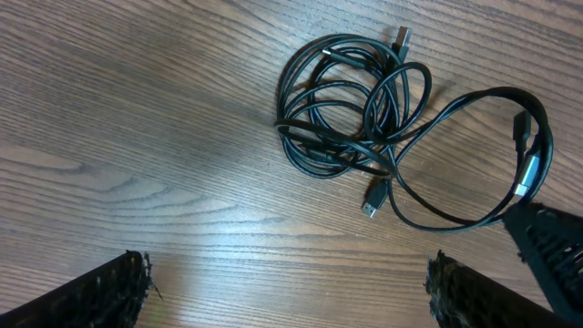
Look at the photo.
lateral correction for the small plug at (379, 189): right
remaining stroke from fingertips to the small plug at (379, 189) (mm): 182
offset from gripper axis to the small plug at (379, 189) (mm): 87 to the right, 80 down
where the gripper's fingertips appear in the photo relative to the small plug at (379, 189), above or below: below
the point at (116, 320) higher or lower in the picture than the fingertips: lower
